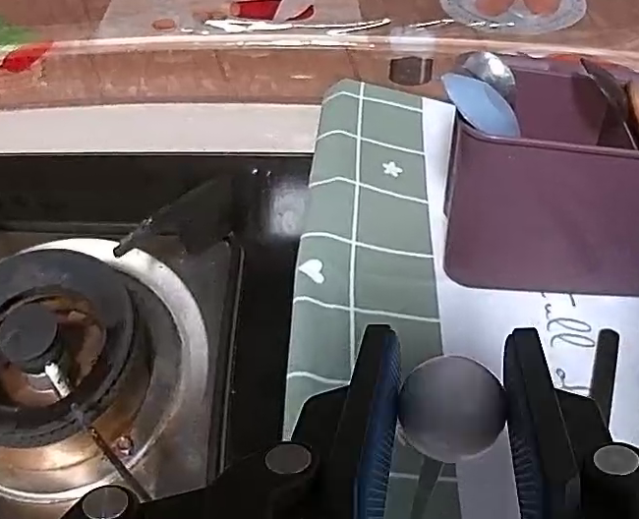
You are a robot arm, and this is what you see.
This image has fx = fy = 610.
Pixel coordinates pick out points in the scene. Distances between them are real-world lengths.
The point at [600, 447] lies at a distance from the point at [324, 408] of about 0.046 metres.
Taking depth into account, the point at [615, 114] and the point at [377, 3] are 0.208 metres apart.
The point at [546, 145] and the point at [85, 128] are 0.364 metres apart.
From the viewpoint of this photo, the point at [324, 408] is 0.103 metres away.
